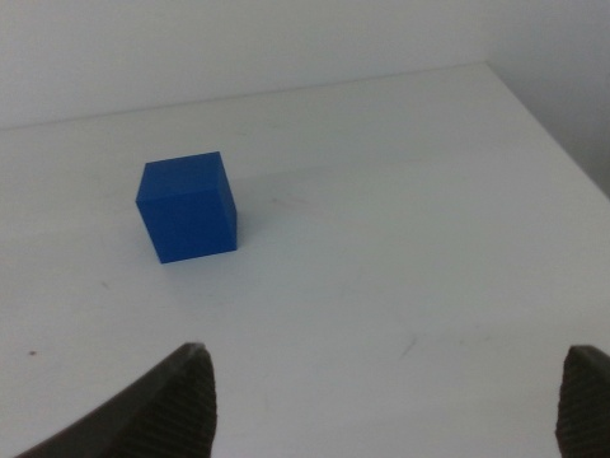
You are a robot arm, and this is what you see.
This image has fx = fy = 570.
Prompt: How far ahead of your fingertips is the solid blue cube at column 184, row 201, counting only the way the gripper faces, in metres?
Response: 0.243 meters.

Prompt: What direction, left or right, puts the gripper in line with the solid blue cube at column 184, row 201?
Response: Left.

